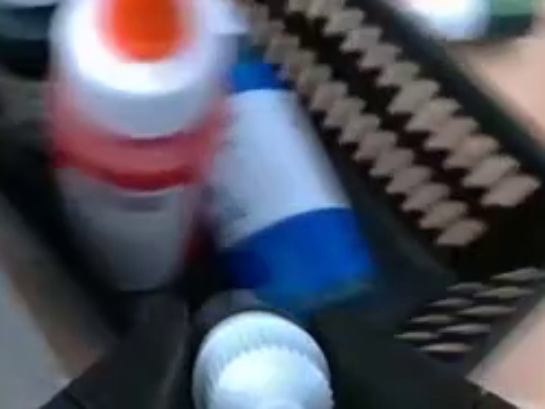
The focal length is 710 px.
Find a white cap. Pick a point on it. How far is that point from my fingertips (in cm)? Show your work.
Where the fingertips would meet: at (255, 342), depth ≈ 11.0 cm
White cap: at (263, 405), depth ≈ 8.0 cm
Forward = object depth - fingertip depth = 8.0 - 11.0 = -3.0 cm
Right of the fingertips ≈ -0.2 cm
Down from the fingertips ≈ 0.2 cm
Total distance = √(forward² + right² + down²) = √((-3.0)² + (-0.2)² + 0.2²) = 3.0 cm
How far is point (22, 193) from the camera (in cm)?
20.5
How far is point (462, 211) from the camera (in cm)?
19.0
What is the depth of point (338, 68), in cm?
19.9
